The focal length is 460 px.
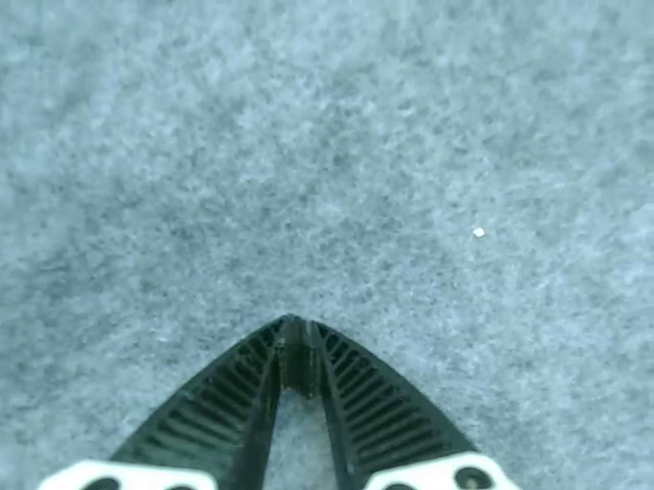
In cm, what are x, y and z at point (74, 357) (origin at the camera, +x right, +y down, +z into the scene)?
(-7.0, 3.0, 12.2)

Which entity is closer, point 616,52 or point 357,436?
point 357,436

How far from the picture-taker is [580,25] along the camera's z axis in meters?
0.109

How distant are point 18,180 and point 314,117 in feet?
0.245

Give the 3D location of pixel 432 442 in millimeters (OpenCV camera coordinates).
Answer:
(17, 36, 84)

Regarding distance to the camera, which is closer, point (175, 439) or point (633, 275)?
point (175, 439)

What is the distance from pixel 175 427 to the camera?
3.40 inches

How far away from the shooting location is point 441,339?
0.391 feet

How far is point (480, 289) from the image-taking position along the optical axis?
11.7cm

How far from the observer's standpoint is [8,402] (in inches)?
4.84

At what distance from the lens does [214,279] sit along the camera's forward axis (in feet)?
0.386

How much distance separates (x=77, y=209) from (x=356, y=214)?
69 millimetres

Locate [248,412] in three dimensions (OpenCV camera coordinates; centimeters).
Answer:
(-1.8, 3.3, 9.0)

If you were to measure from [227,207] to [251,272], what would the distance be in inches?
0.68

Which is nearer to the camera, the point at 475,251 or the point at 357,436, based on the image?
the point at 357,436

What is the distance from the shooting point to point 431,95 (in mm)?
109

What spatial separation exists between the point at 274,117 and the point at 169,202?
0.109 ft

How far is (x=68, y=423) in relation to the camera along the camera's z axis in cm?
12.4

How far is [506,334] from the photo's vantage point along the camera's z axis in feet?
0.389

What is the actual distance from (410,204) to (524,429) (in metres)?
0.066

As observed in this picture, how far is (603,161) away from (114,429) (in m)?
0.144
